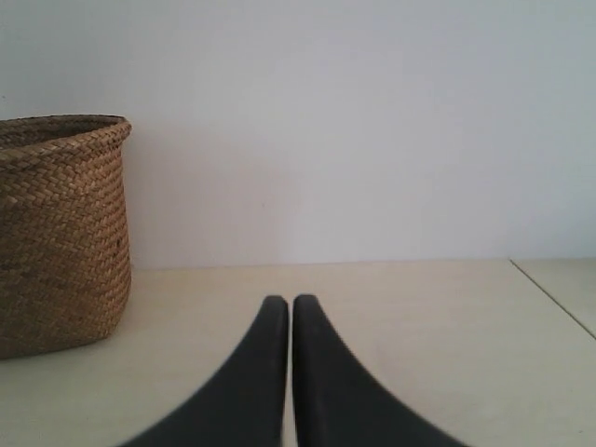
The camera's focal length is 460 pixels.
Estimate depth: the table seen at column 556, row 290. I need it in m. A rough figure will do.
It's roughly 0.62 m from the lens.
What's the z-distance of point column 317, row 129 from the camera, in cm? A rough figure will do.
Approximately 63 cm.
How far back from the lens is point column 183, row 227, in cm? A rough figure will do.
Depth: 68 cm.
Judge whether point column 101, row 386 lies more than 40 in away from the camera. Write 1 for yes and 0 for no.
0
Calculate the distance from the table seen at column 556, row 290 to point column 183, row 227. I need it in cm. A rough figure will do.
Around 53 cm, point to point.
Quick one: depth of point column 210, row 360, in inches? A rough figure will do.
Somewhere near 20 in.
